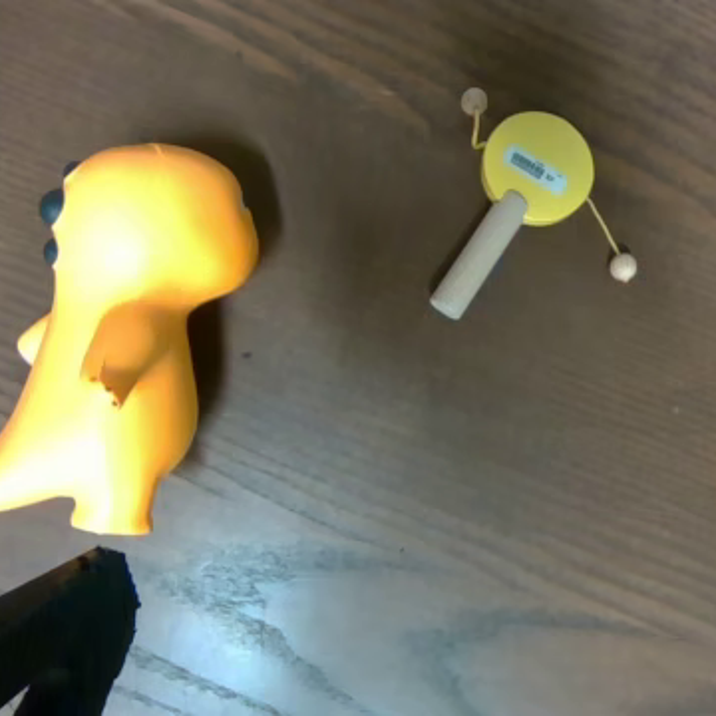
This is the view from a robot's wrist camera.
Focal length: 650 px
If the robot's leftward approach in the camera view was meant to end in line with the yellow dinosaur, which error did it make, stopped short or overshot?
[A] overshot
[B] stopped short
B
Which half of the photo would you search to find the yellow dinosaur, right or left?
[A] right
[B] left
B
